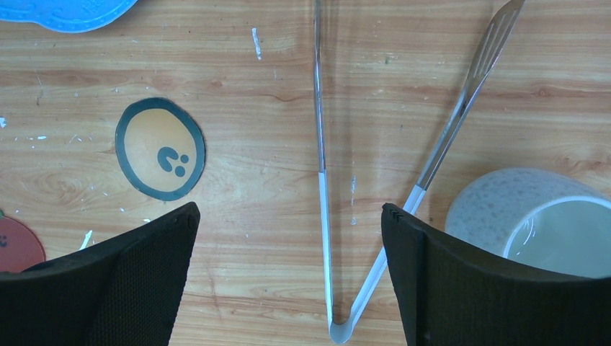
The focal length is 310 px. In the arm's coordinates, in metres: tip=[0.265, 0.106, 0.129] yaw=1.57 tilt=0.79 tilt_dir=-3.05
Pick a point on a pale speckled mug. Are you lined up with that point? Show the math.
Pale speckled mug: pixel (522, 217)
Going straight down, the gripper lands at: (309, 182)
Error right in the image ≈ 0.125 m
Error up in the image ≈ -0.008 m
Image right, in the arm's axes = (cos(yaw), sin(yaw)) = (cos(1.57), sin(1.57)) = (0.001, 1.000)
Image up, in the arm's axes = (-sin(yaw), cos(yaw)) = (-1.000, 0.001)
Move = error right × image right + error up × image up = 0.125 × (0.001, 1.000) + (-0.008) × (-1.000, 0.001) = (0.008, 0.125) m
Target = tip + move = (0.265, 0.106) + (0.008, 0.125) = (0.273, 0.231) m
Length of the move = √(0.008² + 0.125²) = 0.125 m
Lined up (within 0.02 m)? 0.125 ≥ 0.02, so no
